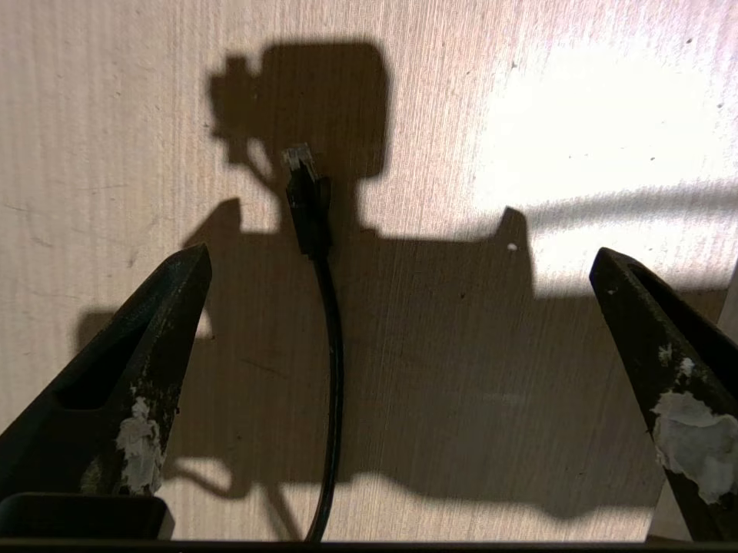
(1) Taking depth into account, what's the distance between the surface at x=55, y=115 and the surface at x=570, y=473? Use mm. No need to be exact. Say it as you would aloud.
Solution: two hundred sixty-three millimetres
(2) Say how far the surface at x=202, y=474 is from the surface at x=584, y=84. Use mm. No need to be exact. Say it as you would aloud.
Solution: two hundred forty-four millimetres
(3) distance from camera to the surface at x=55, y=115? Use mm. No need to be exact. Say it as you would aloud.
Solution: two hundred millimetres
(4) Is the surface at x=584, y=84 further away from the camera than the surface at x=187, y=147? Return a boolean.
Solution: false
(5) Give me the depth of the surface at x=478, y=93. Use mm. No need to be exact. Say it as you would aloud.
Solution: one hundred seventy-nine millimetres
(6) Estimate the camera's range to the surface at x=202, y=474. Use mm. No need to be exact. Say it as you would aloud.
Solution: two hundred fifty-three millimetres
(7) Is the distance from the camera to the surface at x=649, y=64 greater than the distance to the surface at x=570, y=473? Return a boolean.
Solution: false
